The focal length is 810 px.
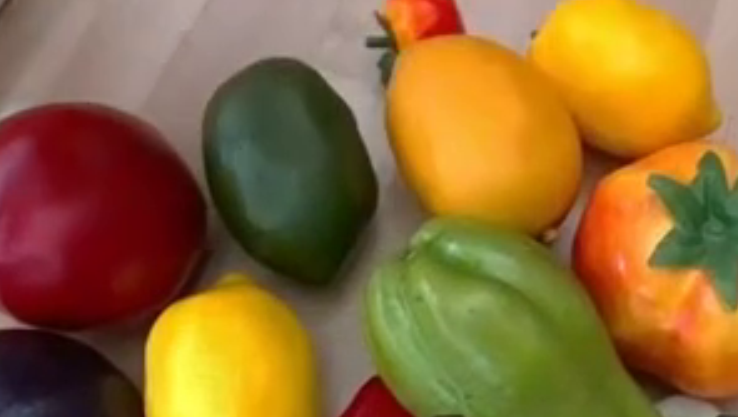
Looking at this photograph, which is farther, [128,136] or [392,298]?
[128,136]

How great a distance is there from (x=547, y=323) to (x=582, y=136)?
98 millimetres

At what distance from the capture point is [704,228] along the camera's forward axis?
0.226 meters

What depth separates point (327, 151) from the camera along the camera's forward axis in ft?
0.856

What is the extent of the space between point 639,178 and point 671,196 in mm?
14

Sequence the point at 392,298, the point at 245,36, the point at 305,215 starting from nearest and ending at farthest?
1. the point at 392,298
2. the point at 305,215
3. the point at 245,36

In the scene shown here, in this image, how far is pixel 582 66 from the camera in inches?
10.62

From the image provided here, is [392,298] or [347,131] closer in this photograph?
[392,298]

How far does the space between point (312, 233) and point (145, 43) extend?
0.122 metres

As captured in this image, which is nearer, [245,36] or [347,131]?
[347,131]

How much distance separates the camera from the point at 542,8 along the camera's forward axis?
0.331 meters

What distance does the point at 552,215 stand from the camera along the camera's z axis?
254 mm

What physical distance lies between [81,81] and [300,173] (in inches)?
4.53

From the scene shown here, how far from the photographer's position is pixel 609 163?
297 millimetres

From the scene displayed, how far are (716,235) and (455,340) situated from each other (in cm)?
8.5

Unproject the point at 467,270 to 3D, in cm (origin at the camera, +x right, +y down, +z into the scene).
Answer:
(2.7, 1.7, 21.5)

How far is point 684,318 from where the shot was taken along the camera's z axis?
21.7 cm

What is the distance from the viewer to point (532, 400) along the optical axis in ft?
0.672

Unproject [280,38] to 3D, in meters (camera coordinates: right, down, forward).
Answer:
(-0.032, -0.064, 0.332)

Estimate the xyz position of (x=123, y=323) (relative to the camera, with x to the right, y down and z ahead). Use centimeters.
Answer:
(-7.3, 3.6, 26.2)

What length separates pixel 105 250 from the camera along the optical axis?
0.248 meters

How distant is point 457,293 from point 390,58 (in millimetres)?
129

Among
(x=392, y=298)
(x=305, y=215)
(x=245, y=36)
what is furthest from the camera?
(x=245, y=36)
